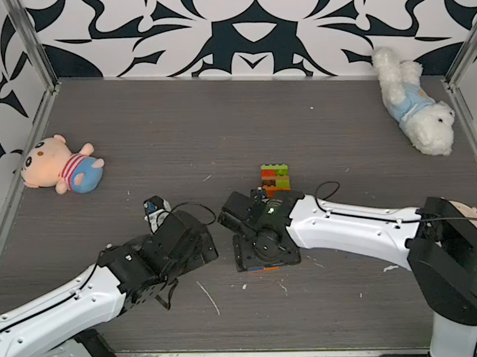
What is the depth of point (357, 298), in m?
0.85
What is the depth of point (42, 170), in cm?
94.8
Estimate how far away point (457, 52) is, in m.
1.21
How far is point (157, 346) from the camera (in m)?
0.80
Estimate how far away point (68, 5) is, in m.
1.08
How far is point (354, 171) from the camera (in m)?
1.04
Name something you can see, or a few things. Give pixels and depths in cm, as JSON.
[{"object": "pink plush pig toy", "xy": [47, 161], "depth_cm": 94.9}, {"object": "white plush dog blue shirt", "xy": [427, 121], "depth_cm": 102.0}]
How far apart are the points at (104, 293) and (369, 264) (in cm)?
57.5
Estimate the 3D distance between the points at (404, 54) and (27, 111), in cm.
105.9
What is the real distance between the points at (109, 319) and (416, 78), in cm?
98.3
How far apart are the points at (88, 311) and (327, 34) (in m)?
0.91
